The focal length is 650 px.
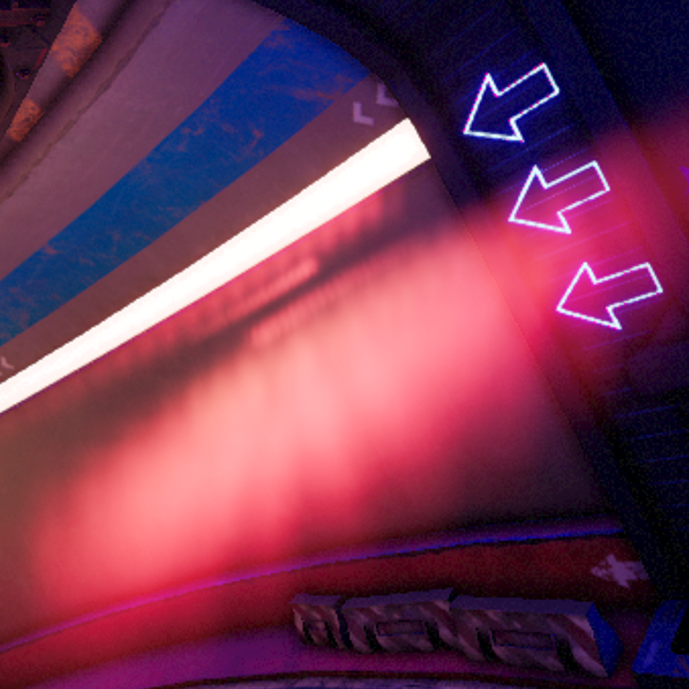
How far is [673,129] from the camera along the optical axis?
25.6 ft

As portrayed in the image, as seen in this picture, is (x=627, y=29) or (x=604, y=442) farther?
(x=604, y=442)

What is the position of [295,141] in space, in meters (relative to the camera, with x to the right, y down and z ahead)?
(-0.87, -3.54, 10.99)

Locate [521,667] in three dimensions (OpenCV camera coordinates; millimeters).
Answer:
(2663, 4932, 10726)

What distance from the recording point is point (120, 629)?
18194 millimetres

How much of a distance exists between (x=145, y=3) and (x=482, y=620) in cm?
1066

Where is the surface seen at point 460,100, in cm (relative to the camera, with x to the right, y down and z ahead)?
(161, -348, 915)

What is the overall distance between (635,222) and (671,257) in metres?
0.63

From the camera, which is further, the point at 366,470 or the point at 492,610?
the point at 366,470

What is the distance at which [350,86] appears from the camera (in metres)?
9.91

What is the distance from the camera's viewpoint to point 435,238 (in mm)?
10915

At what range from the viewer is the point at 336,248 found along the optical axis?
12.1m

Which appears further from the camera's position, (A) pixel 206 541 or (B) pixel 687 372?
(A) pixel 206 541

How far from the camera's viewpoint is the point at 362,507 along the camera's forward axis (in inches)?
558

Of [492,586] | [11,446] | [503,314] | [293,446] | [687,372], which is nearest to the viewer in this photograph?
[687,372]

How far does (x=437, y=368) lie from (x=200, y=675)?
9333 millimetres

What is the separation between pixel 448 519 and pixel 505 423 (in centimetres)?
266

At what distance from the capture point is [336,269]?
12.4m

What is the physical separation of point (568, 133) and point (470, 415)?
5302 millimetres

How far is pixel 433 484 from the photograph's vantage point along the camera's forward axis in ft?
42.7

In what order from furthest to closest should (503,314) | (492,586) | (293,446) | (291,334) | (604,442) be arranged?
(293,446), (291,334), (492,586), (503,314), (604,442)

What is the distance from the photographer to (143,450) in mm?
16849

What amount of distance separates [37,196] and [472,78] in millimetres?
8299
